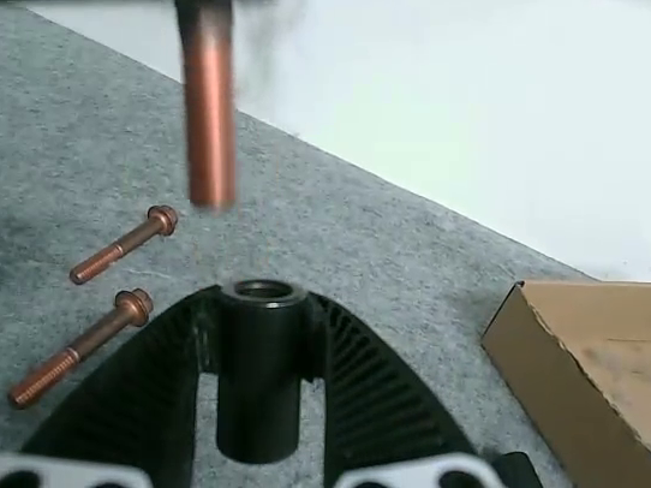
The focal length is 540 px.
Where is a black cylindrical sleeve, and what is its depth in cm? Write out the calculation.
Position in the image: (258, 381)
Edge pixels: (260, 463), (264, 280)
Size in pixels = sqrt((264 - 260)^2 + (463 - 280)^2) = 183 px
True size: about 3.9 cm
Distance = focal length * true size / size in pixels = 540 * 3.9 / 183 = 11.5 cm
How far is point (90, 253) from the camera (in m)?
0.306
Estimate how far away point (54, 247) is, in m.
0.301
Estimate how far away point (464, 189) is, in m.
0.459
